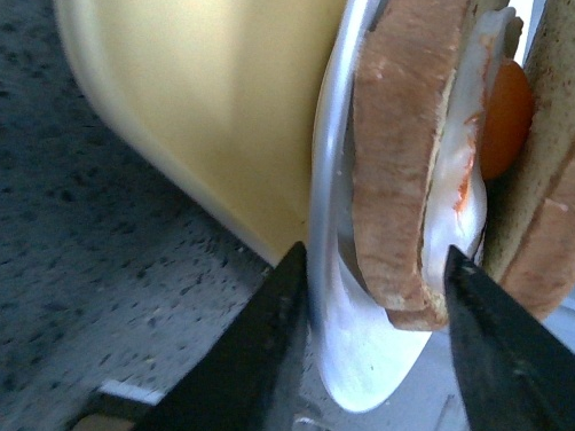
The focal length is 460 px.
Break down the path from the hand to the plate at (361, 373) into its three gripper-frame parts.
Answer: left: 0.001m, down: 0.044m, forward: 0.004m
